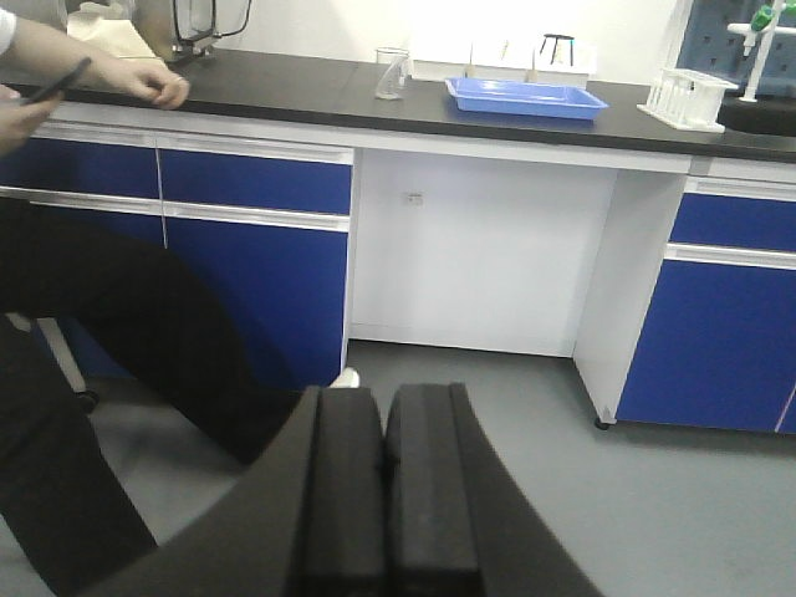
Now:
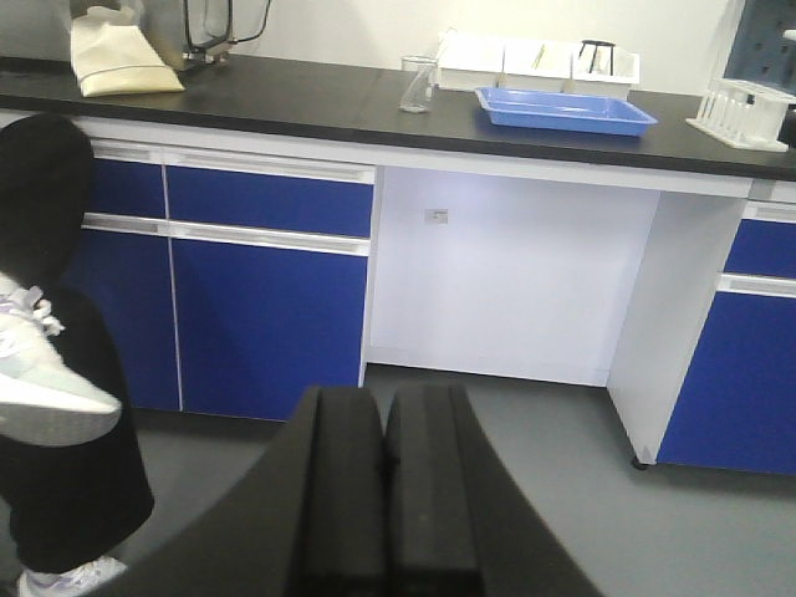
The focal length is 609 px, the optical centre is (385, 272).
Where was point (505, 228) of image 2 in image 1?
[475, 209]
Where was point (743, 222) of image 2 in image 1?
[685, 195]
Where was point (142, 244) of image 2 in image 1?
[138, 223]
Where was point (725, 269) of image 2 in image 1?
[671, 239]
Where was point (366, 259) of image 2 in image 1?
[346, 235]
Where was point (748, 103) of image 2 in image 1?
[689, 90]
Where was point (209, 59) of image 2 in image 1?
[197, 51]
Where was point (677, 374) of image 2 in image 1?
[631, 338]
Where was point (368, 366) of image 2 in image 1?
[350, 342]
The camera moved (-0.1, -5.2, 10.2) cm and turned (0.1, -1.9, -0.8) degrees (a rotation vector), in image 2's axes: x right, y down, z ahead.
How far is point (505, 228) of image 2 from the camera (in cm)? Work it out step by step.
Same point in image 1: (475, 209)
Lens distortion: small
Corrected for the turn = (475, 209) rotated by (-0.1, 1.9, 0.8) degrees = (497, 211)
Disparity in y = 211 − 228 = -17 px
Pixels from centre = 211 − 272 = -61 px
Depth = (focal length × move down − pixels from centre × move ahead) / disparity = (609 × (-5.2) − (-61) × 10.2) / (-17) = (-3166.8 − (-622.2)) / (-17) = -2544.6 / (-17) = 149.7 cm
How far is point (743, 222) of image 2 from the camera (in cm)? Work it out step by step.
Same point in image 1: (685, 195)
Lens distortion: small
Corrected for the turn = (685, 195) rotated by (-0.1, 1.9, 0.8) degrees = (712, 199)
Disparity in x = 712 − 743 = -31 px
Pixels from centre = 712 − 385 = 327 px
Depth = (focal length × move right − pixels from centre × move ahead) / disparity = (609 × (-0.1) − 327 × 10.2) / (-31) = (-60.9 − 3335.4) / (-31) = -3396.3 / (-31) = 109.6 cm
